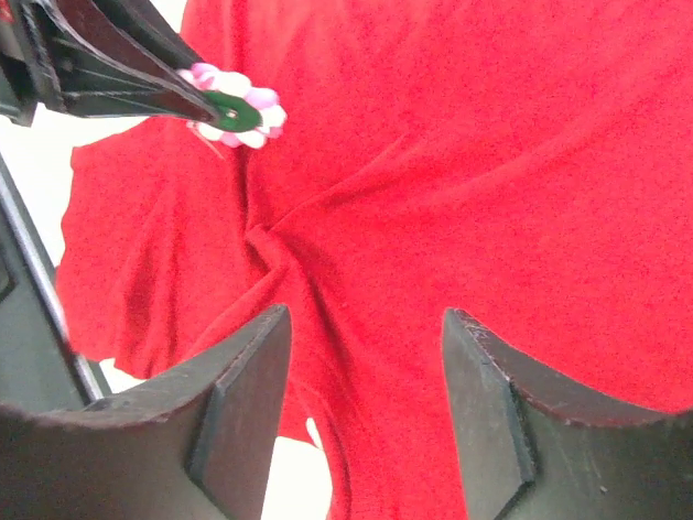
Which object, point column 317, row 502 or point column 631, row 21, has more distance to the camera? Point column 317, row 502
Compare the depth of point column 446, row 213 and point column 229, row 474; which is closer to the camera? Point column 229, row 474
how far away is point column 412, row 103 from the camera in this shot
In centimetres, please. About 30.7cm
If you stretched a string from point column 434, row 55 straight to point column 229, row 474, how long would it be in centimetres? About 28.7cm
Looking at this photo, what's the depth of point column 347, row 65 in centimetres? About 33.2cm
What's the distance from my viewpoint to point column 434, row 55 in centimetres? About 30.5cm
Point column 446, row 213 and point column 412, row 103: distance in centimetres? About 7.8cm
